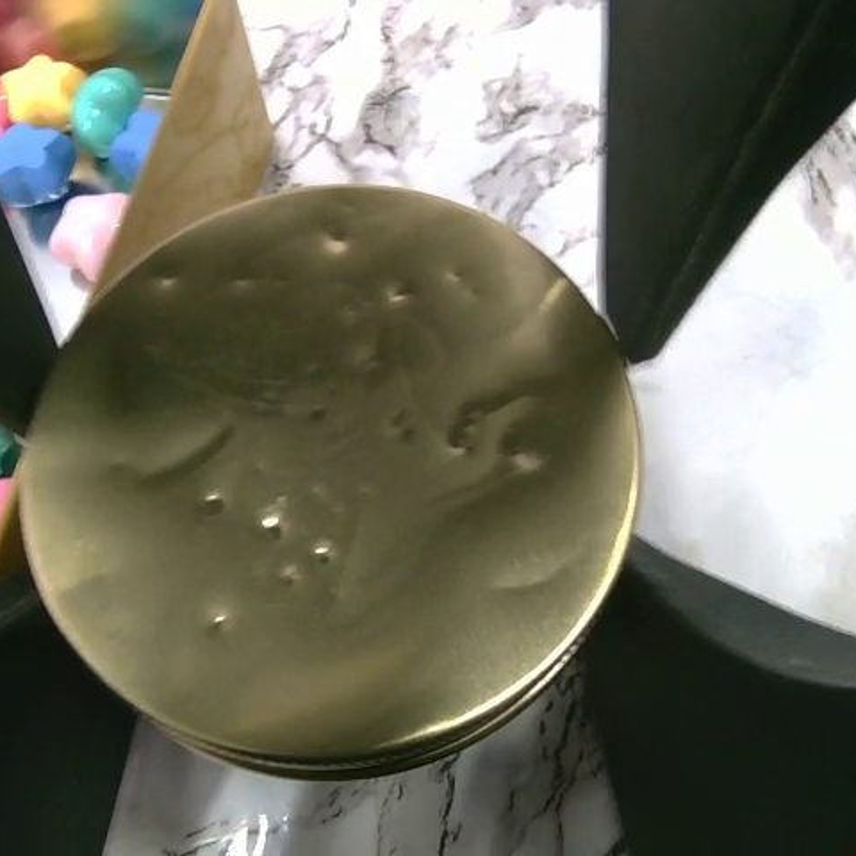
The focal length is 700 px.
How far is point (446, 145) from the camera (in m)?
0.196
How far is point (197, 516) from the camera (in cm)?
8.5
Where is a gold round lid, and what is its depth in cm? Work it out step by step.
Pixel: (332, 459)
Opposite edges: (161, 723), (505, 228)
Size in pixels = √((505 - 161)² + (723 - 228)²) = 603 px
True size ≈ 7.7 cm
Distance = focal length · true size / size in pixels = 700 · 7.7 / 603 = 8.9 cm
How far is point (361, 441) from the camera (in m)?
0.088
